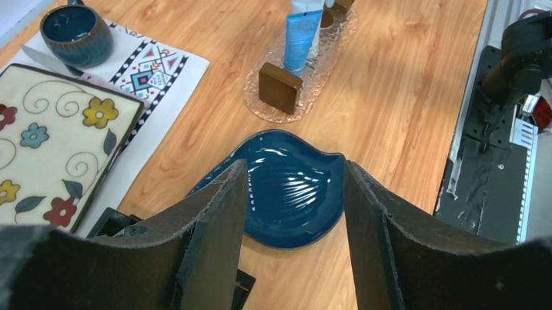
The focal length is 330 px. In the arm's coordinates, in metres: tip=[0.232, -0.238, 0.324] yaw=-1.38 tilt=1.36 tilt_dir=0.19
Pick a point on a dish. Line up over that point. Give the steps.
Dish: at (296, 204)
Where the gripper would land: (284, 249)
Offset right in the image ≈ 0.013 m
Offset up in the image ≈ 0.058 m
Image right, in the arm's axes = (cos(yaw), sin(yaw)) = (cos(-1.38), sin(-1.38)) = (0.190, -0.982)
Image up, in the arm's axes = (-sin(yaw), cos(yaw)) = (0.982, 0.190)
Move = offset right · image right + offset up · image up = 0.013 · (0.190, -0.982) + 0.058 · (0.982, 0.190) = (0.059, -0.002) m
Target = tip + move = (0.232, -0.238) + (0.059, -0.002) = (0.291, -0.240) m
Distance to move = √(0.059² + (-0.002)²) = 0.059 m
Lined up already (within 0.02 m)? 0.059 ≥ 0.02, so no
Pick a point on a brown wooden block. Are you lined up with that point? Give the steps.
Brown wooden block: at (279, 83)
Where the gripper would land: (284, 249)
Offset right in the image ≈ -0.014 m
Offset up in the image ≈ 0.206 m
Image right, in the arm's axes = (cos(yaw), sin(yaw)) = (cos(-1.38), sin(-1.38)) = (0.190, -0.982)
Image up, in the arm's axes = (-sin(yaw), cos(yaw)) = (0.982, 0.190)
Move = offset right · image right + offset up · image up = -0.014 · (0.190, -0.982) + 0.206 · (0.982, 0.190) = (0.200, 0.053) m
Target = tip + move = (0.232, -0.238) + (0.200, 0.053) = (0.432, -0.185) m
Distance to move = √(0.200² + 0.053²) = 0.207 m
Lined up (within 0.02 m)? 0.207 ≥ 0.02, so no
